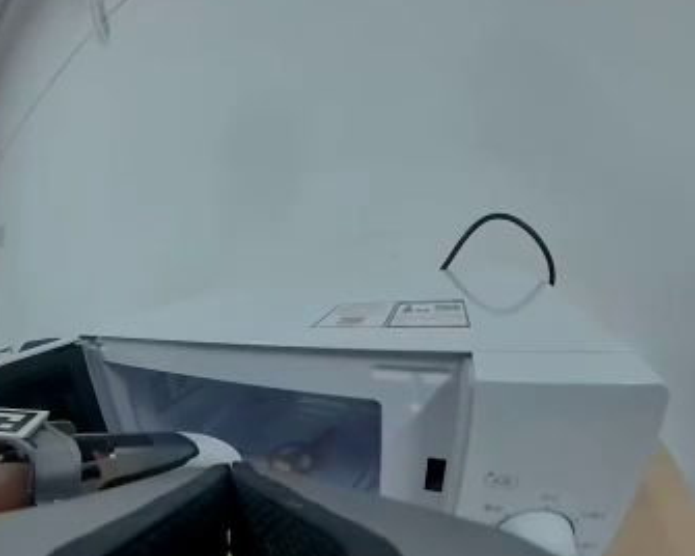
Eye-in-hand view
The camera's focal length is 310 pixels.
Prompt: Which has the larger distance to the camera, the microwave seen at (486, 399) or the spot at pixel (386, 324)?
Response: the spot at pixel (386, 324)

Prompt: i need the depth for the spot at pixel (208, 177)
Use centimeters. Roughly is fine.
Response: 77 cm

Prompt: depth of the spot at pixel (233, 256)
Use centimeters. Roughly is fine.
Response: 79 cm

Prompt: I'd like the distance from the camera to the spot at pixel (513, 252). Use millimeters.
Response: 625 mm

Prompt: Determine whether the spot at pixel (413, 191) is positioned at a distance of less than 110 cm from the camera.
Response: yes

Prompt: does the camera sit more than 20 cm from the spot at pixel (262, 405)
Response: yes

